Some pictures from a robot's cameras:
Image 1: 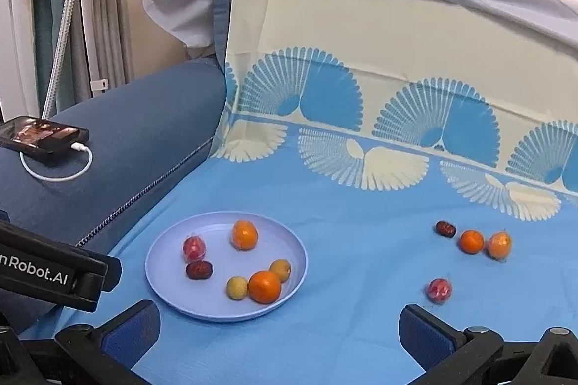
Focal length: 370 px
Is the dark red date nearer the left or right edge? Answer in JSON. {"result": "left"}
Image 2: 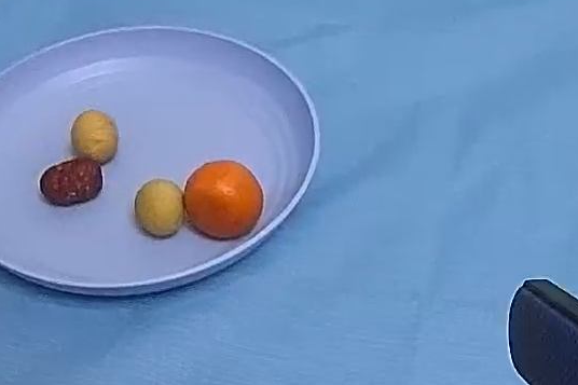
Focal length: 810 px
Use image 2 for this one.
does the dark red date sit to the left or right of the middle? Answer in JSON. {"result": "left"}
